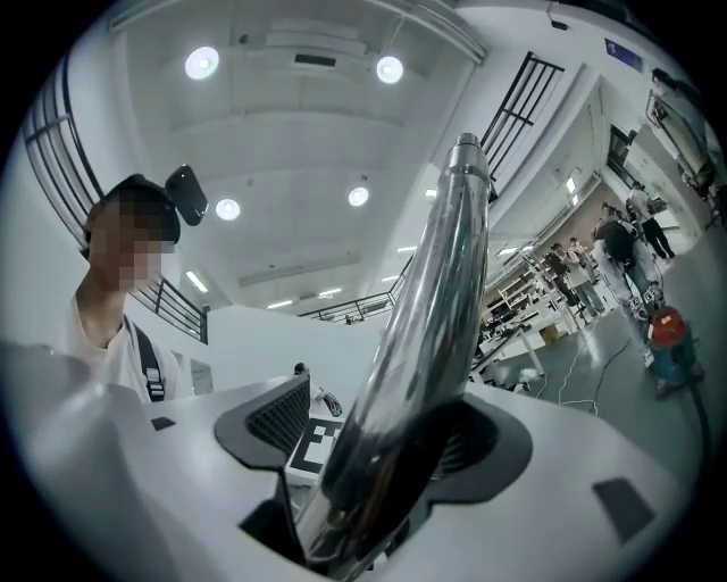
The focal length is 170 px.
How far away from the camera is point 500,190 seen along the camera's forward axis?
2.365 metres
